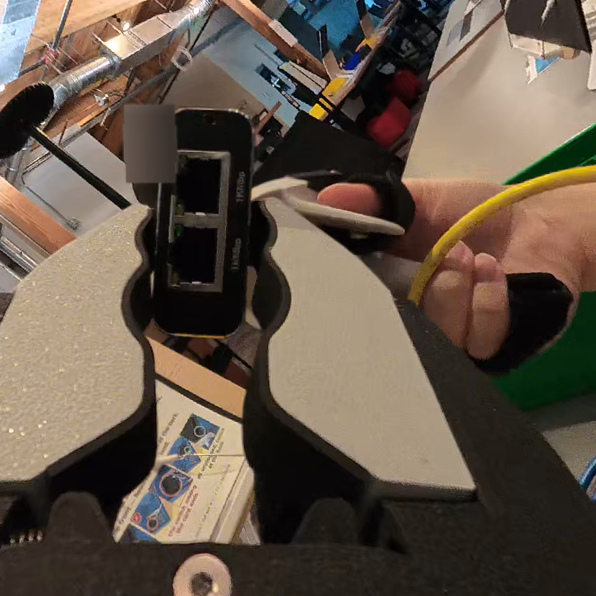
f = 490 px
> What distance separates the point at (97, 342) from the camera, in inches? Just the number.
3.1
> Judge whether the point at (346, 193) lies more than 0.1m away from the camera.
Yep.
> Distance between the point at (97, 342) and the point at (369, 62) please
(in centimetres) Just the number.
504.9
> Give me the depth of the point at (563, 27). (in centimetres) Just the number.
73.0
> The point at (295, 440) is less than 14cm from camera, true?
Yep.
